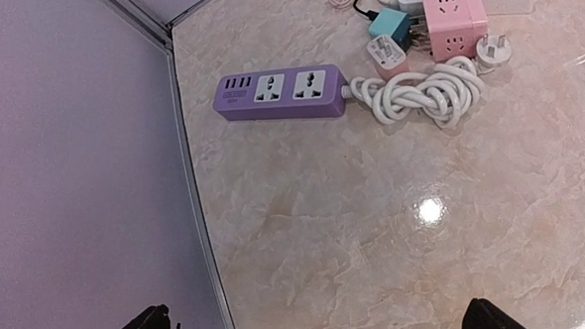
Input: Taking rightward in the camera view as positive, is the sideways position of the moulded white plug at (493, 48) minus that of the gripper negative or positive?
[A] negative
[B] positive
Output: [B] positive
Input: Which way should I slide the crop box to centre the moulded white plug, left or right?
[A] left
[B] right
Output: [B] right
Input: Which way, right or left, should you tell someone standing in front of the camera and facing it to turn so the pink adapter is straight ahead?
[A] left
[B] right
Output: [A] left
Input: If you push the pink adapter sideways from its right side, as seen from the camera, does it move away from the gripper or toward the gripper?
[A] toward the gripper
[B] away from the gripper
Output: [A] toward the gripper
